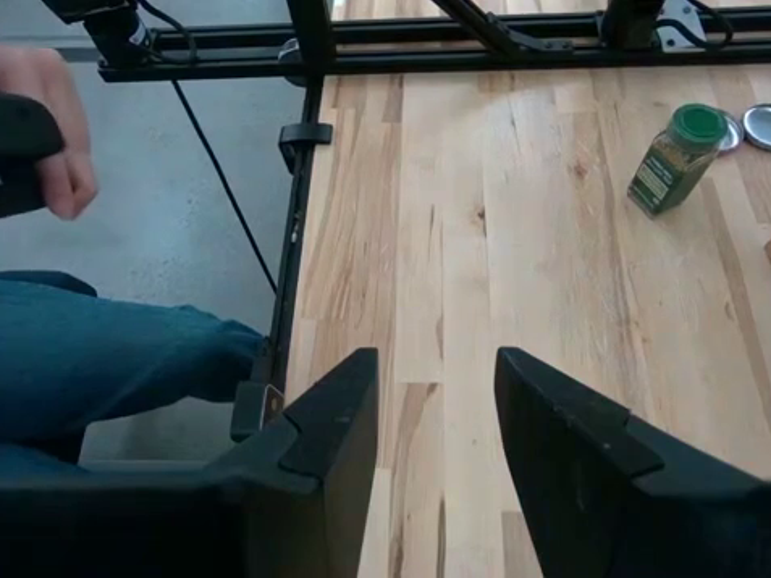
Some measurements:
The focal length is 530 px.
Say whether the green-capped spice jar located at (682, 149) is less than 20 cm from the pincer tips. no
